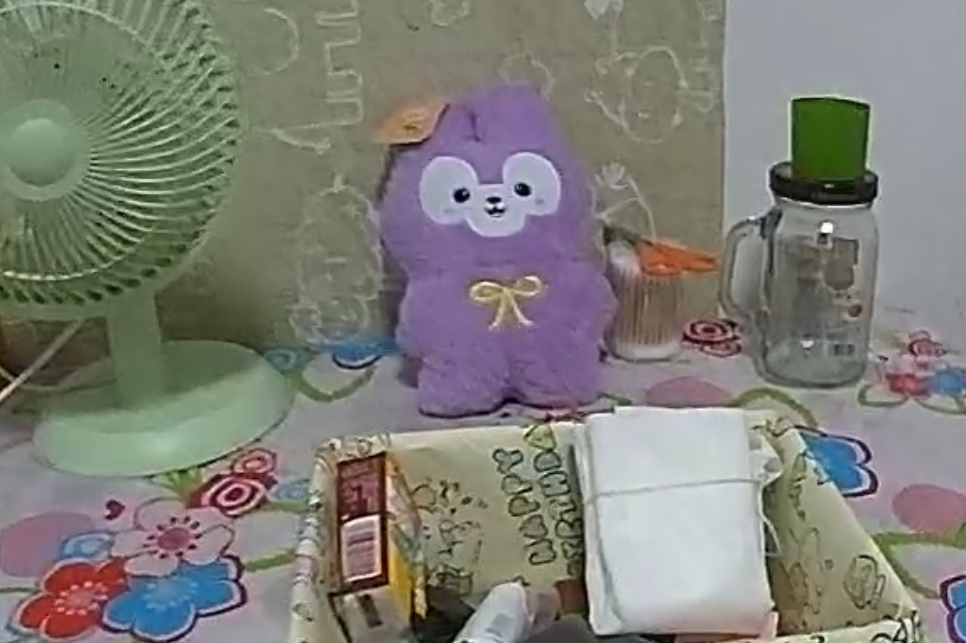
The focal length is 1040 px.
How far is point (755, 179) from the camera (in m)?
0.754
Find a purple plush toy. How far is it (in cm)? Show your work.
Location: (499, 247)
Edge pixels: (397, 269), (599, 235)
Size in the image = sqrt((599 - 397)^2 + (269 - 235)^2) = 205 px
Actual size ≈ 13.3 cm
Distance = focal length * actual size / size in the image = 1040 * 13.3 / 205 = 67.5 cm
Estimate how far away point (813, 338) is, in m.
0.656
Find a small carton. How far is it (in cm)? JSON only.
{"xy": [370, 527], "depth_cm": 36.5}
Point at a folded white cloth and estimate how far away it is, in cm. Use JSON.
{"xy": [672, 527], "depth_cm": 38.3}
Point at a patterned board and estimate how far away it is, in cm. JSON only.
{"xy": [470, 66], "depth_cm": 70.1}
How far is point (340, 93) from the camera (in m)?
0.700
